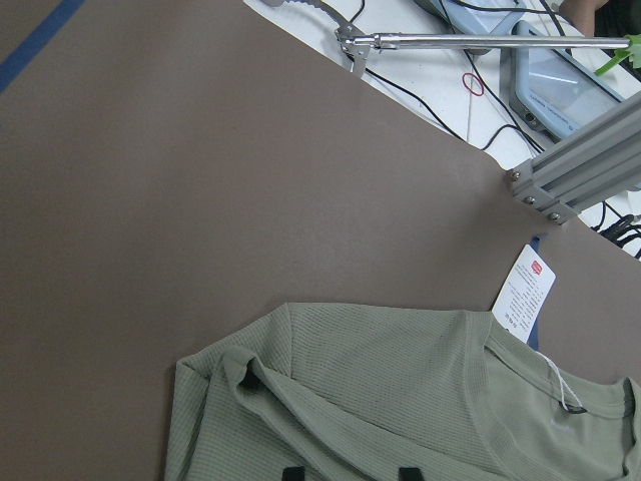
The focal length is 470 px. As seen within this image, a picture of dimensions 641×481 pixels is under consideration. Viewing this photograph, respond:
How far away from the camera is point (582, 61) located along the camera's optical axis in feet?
3.112

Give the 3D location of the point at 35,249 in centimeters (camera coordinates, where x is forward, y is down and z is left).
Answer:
(22.1, 0.3, 13.6)

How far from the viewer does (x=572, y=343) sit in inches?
15.34

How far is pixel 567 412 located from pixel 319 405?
215 millimetres

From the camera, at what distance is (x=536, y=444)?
324mm

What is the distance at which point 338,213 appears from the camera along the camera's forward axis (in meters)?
0.321

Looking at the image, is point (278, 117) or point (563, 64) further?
point (563, 64)

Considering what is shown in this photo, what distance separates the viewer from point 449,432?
0.293 m

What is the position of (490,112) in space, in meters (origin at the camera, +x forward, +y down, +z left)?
(0.682, -0.191, -0.248)

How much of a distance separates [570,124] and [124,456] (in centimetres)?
75.9

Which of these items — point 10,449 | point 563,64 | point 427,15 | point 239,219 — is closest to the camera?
point 10,449

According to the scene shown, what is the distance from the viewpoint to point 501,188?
424mm

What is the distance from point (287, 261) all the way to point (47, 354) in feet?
0.442

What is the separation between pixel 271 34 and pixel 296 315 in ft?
0.731

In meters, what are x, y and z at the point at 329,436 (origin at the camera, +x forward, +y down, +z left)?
(0.252, 0.105, -0.004)

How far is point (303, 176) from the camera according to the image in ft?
1.049

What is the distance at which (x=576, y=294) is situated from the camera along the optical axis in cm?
42.1

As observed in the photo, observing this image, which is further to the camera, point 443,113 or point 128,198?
point 443,113

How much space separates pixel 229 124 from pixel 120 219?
0.329 ft

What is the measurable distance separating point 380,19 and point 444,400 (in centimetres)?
53.0

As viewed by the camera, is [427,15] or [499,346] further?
[427,15]

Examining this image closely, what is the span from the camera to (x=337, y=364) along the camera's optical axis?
273 mm

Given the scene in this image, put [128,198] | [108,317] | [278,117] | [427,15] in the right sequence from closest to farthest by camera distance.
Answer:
[108,317], [128,198], [278,117], [427,15]
